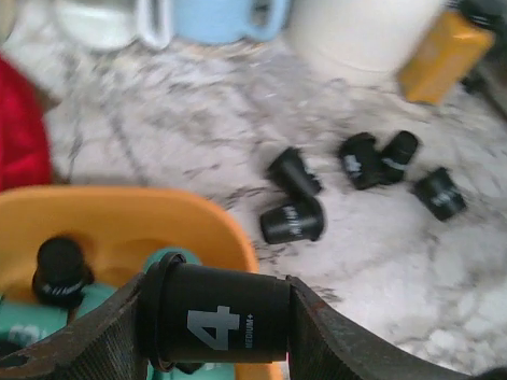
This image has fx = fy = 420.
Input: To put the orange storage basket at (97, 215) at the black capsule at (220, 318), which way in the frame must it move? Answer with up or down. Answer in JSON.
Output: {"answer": "down"}
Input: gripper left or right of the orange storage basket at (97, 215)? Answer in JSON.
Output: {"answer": "right"}
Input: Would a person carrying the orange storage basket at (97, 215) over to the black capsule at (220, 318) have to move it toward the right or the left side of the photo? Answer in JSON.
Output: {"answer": "right"}
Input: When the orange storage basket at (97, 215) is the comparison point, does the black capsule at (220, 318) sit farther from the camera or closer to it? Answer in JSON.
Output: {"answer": "closer"}
